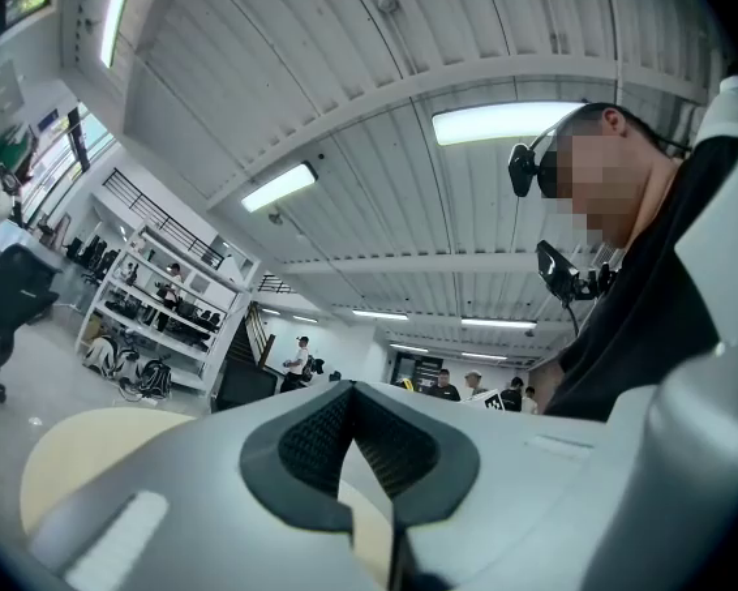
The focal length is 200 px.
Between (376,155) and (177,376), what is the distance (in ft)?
12.46

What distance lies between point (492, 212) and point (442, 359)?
4.66 metres

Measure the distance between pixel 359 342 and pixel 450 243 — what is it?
3.85 m

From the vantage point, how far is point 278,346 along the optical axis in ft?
20.18

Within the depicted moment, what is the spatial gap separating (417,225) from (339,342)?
4.24 meters

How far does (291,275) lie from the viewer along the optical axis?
4.23m

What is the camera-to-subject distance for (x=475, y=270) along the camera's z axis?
2290mm

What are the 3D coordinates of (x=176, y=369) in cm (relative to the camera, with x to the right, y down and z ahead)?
(-301.6, 124.9, 221.5)

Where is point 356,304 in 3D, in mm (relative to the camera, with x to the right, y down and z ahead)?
(-317, 238, 5056)

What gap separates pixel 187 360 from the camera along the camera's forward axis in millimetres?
2805

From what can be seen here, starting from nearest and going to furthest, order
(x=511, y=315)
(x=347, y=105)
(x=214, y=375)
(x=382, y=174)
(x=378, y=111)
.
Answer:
(x=347, y=105) < (x=378, y=111) < (x=382, y=174) < (x=214, y=375) < (x=511, y=315)

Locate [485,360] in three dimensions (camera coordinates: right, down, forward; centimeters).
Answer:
(330.1, 185.6, 508.4)

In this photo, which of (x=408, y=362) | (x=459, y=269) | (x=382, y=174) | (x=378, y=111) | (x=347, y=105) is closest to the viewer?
(x=347, y=105)

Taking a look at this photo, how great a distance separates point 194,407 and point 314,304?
11.204 ft

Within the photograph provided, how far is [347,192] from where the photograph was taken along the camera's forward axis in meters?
1.95

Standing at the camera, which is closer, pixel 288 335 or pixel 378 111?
pixel 378 111

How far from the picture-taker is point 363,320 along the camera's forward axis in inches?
212.40

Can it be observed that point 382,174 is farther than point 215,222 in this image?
No

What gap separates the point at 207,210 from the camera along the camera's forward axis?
2.53 meters

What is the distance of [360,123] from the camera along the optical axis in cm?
124.1

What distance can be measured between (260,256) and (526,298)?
4799mm

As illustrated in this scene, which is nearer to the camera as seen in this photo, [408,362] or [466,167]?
[466,167]

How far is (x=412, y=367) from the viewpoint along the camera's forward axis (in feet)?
18.06
